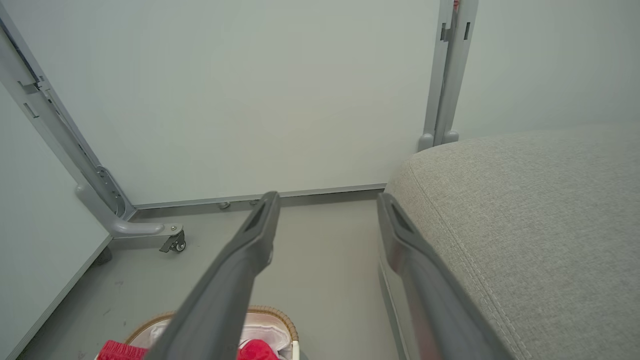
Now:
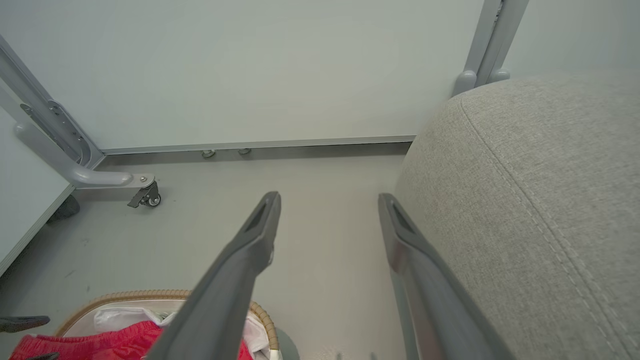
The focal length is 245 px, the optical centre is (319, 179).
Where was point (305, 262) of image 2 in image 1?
[311, 290]
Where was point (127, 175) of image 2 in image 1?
[159, 225]
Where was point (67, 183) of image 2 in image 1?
[107, 233]
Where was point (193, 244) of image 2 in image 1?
hidden
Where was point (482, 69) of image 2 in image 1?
[437, 130]
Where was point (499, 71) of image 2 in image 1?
[450, 132]
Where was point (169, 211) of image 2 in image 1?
[193, 255]
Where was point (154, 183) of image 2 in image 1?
[182, 231]
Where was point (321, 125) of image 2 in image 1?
[318, 178]
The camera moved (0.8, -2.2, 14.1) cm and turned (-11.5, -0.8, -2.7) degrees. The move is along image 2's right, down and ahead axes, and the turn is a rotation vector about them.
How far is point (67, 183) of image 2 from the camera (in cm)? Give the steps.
Match in image 1: (107, 233)
Lens distortion: too large to triangulate
Depth by eye ~ 56.6 cm
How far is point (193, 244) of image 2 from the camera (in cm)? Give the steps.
Match in image 1: hidden, so can't triangulate
Depth by eye ~ 53.3 cm
